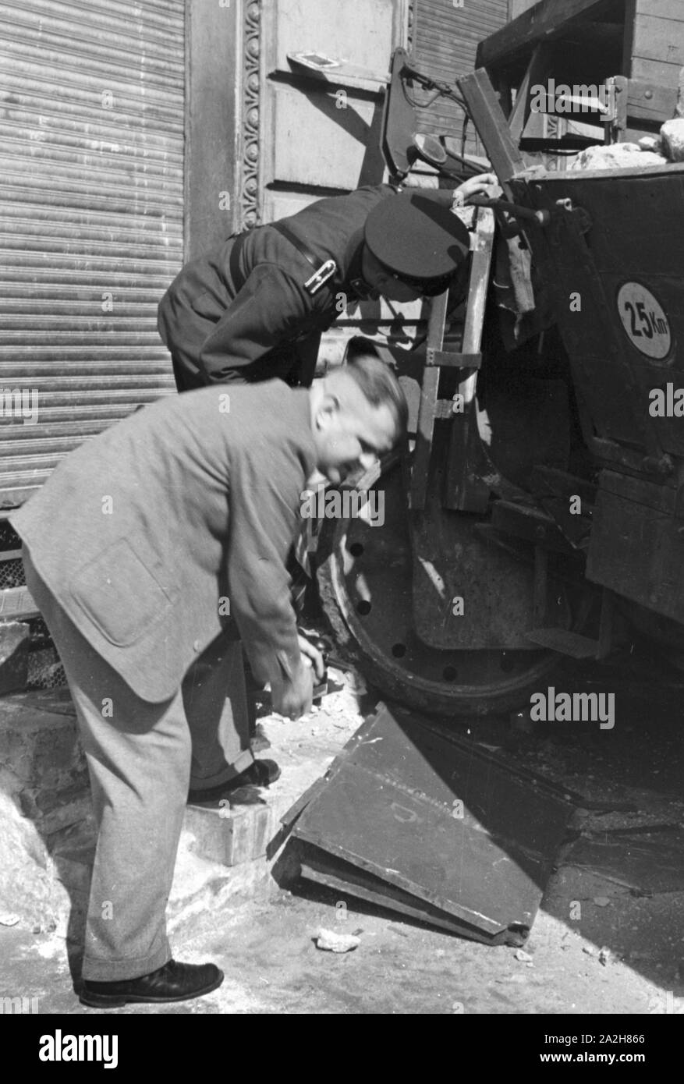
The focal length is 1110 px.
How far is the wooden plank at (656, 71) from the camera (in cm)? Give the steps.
Opposite edges: (631, 69), (679, 75)
Actual span ≈ 17.8 cm
Span in the image = √((679 - 631)² + (75 - 69)²) = 48 px
Distance from the camera = focal length × actual span / span in the image = 1110 × 17.8 / 48 = 411.6 cm
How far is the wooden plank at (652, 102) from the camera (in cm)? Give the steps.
Opposite edges: (627, 102), (676, 102)
Actual span ≈ 18.3 cm
Span in the image = 676 - 627 = 49 px
Distance from the camera = focal length × actual span / span in the image = 1110 × 18.3 / 49 = 414.6 cm
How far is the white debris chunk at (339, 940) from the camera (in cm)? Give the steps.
Opposite edges: (312, 937), (359, 946)
Actual span ≈ 13.8 cm
Span in the image = √((359 - 312)² + (946 - 937)²) = 48 px
Distance from the camera = focal length × actual span / span in the image = 1110 × 13.8 / 48 = 319.1 cm
